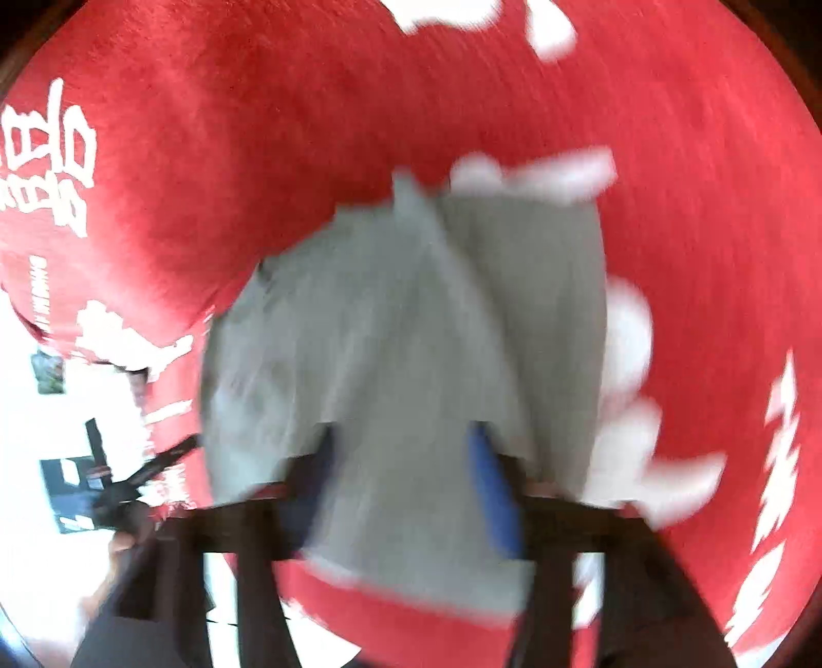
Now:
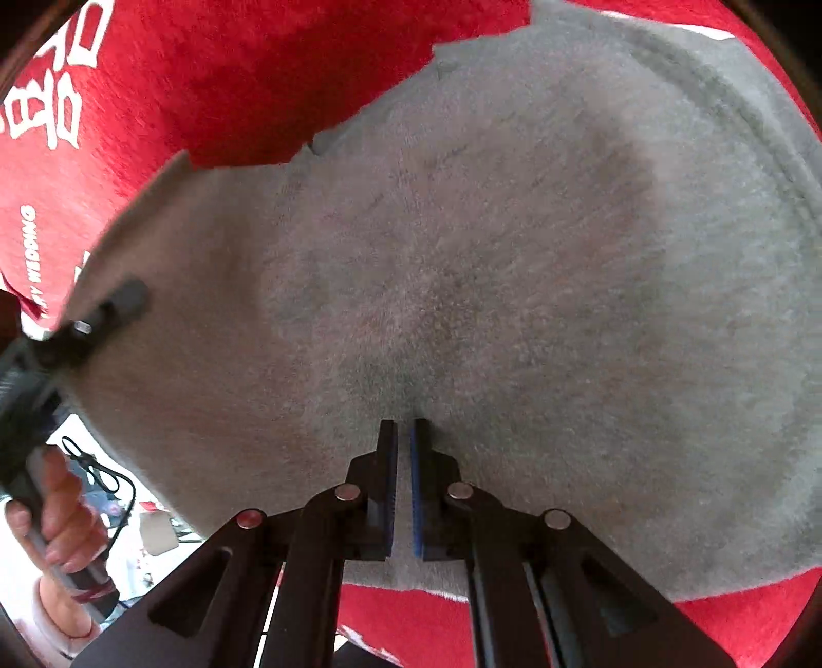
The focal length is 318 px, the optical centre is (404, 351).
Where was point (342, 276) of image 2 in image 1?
[292, 375]
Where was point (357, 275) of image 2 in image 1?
[300, 376]
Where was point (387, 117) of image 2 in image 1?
[323, 256]
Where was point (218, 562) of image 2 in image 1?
on the gripper
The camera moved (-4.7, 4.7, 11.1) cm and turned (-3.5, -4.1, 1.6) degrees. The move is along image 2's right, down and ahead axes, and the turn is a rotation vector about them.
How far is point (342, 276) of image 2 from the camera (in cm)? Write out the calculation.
In image 1: (292, 375)
Lens distortion: small
Corrected for the turn = (292, 375) rotated by (3.5, 4.1, -1.6) degrees = (318, 358)
Shift in y = 358 - 276 = 82 px
Pixels from centre = 358 - 351 = 7 px
Depth = (focal length * move down - pixels from centre * move ahead) / shift = (318 * 4.7 - 7 * 11.1) / 82 = (1494.6 - 77.7) / 82 = 1416.9 / 82 = 17.3 cm
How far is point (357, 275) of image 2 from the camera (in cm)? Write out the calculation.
In image 1: (300, 376)
Lens distortion: small
Corrected for the turn = (300, 376) rotated by (3.5, 4.1, -1.6) degrees = (325, 359)
Shift in y = 359 - 275 = 84 px
Pixels from centre = 359 - 351 = 8 px
Depth = (focal length * move down - pixels from centre * move ahead) / shift = (318 * 4.7 - 8 * 11.1) / 84 = (1494.6 - 88.8) / 84 = 1405.8 / 84 = 16.7 cm
